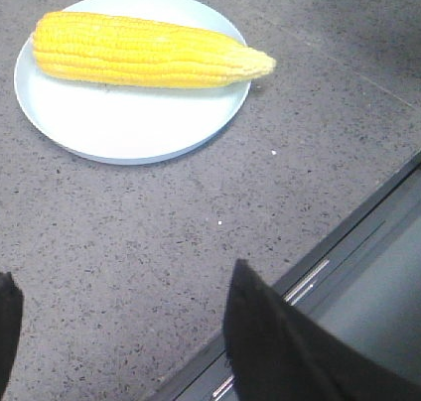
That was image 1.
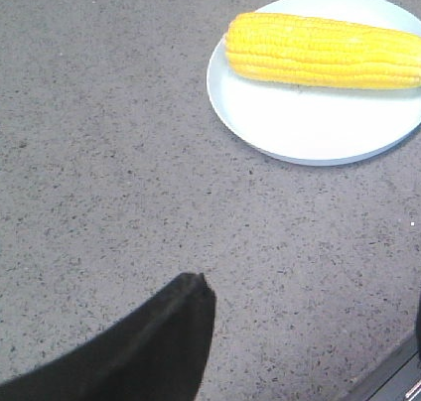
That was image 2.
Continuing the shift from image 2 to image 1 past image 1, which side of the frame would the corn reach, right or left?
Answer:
Left
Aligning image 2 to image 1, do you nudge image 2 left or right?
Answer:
Left
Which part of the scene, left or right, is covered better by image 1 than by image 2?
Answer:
Right
